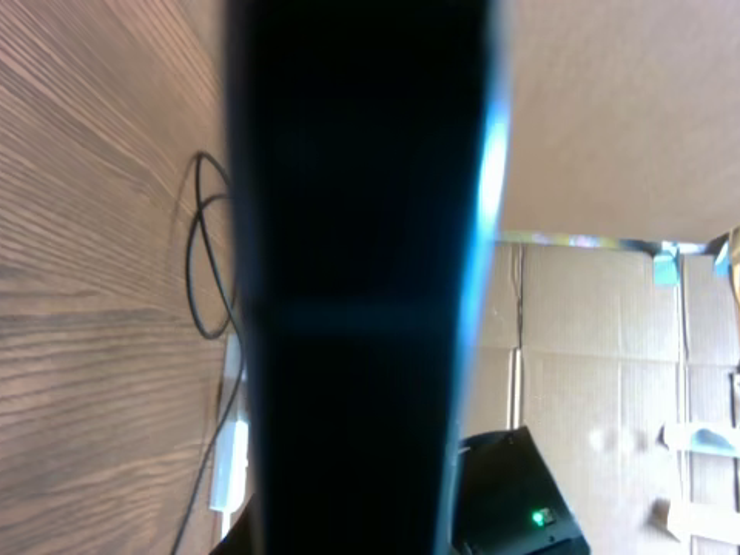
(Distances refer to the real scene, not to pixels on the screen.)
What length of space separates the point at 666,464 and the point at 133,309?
96.3cm

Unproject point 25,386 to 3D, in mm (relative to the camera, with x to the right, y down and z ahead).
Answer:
(-184, 58, 257)

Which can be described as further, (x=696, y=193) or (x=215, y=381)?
(x=696, y=193)

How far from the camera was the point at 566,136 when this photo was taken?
615 millimetres

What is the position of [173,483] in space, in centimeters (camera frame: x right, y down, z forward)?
(-18.2, 19.1, 45.4)

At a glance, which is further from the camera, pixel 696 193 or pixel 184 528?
pixel 696 193

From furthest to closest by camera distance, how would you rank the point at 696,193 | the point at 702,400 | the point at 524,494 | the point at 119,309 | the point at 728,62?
the point at 702,400 → the point at 696,193 → the point at 728,62 → the point at 119,309 → the point at 524,494

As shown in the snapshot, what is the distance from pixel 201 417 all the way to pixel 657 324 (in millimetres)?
856

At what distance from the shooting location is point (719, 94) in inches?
20.20

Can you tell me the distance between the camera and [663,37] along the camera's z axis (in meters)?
0.440

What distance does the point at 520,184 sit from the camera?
0.763m

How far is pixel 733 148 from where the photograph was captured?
61.0cm

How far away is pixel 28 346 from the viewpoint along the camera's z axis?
0.258 m

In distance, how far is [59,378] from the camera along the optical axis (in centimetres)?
28.5

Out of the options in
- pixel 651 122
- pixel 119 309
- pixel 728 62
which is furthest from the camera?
pixel 651 122

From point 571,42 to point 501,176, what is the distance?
0.956 ft

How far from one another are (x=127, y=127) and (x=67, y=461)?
0.732 ft

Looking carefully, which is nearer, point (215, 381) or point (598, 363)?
point (215, 381)

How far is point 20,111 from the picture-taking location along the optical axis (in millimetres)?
243

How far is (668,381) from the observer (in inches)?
37.46

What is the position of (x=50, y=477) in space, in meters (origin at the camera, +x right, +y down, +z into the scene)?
(-0.186, 0.116, 0.281)

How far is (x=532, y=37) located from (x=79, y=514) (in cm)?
51.3

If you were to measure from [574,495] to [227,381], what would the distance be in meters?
0.699
